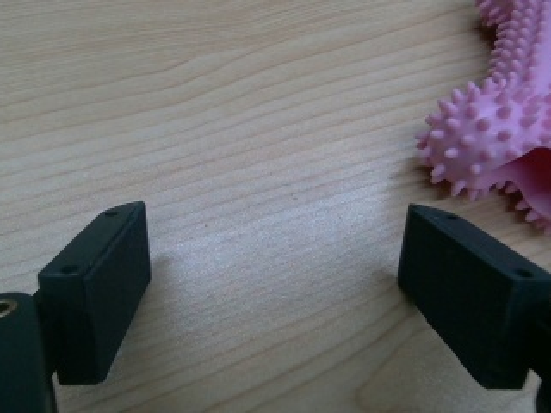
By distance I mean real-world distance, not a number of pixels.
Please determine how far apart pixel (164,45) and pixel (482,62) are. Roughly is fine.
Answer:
Approx. 0.13m
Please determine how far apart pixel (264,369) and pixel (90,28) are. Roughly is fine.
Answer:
Approx. 0.15m
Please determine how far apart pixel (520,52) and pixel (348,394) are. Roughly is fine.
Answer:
Approx. 0.11m
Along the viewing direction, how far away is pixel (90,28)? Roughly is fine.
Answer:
Approx. 0.15m
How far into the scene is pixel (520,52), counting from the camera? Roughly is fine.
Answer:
Approx. 0.12m
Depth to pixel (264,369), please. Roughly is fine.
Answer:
Approx. 0.10m
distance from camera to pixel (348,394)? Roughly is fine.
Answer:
Approx. 0.09m
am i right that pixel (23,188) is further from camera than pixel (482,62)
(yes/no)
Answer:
No
